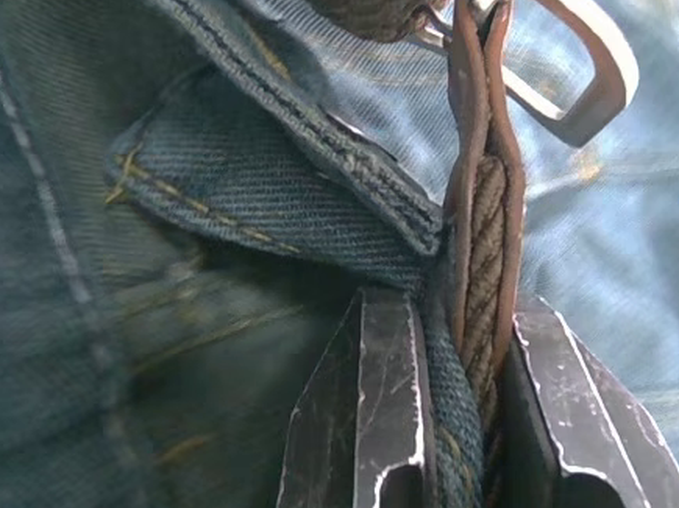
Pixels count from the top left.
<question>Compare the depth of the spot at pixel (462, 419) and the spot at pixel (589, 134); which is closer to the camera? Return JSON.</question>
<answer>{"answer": "spot at pixel (462, 419)"}</answer>
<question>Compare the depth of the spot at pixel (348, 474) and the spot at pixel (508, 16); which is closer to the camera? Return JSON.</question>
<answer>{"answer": "spot at pixel (348, 474)"}</answer>
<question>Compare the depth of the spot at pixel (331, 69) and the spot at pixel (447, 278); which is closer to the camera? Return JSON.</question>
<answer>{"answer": "spot at pixel (447, 278)"}</answer>
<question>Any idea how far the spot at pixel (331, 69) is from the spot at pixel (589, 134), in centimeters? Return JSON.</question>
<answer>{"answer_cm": 4.8}</answer>
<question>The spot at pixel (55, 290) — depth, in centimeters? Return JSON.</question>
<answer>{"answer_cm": 8.5}</answer>
